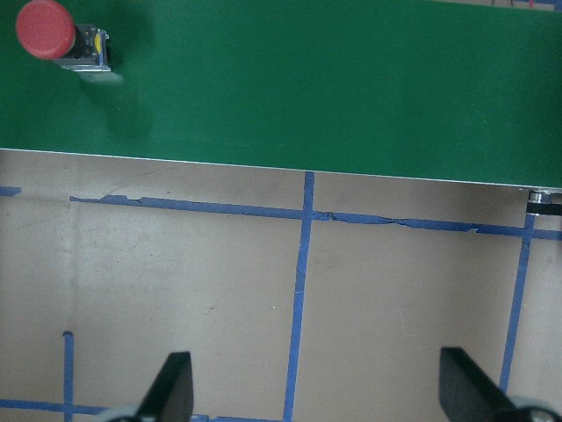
(1) Is the gripper currently to the right of the red button, so that it must move left?
Solution: Yes
(2) How much does the wrist need to advance for the fingertips to be even with the red button?
Solution: 14.9 centimeters
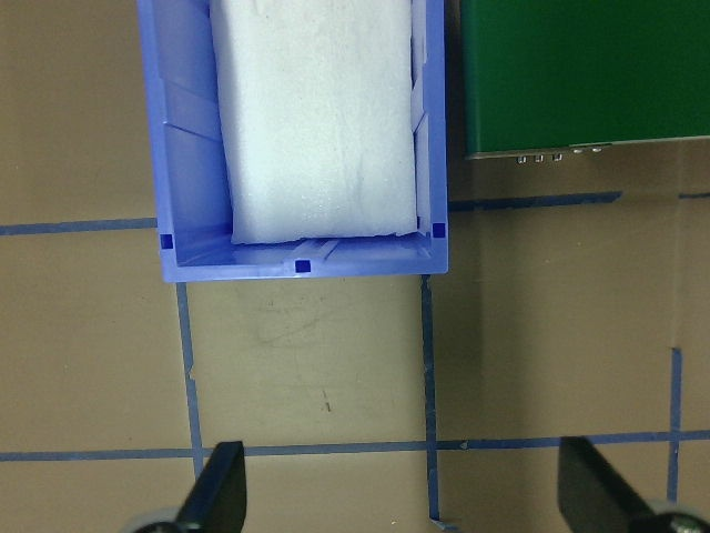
(3) Is the gripper currently to the right of the white foam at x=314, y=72, so that it must move left?
Solution: Yes
(4) How much does the wrist need to advance for the fingertips to be even with the white foam?
Solution: 30.3 centimeters
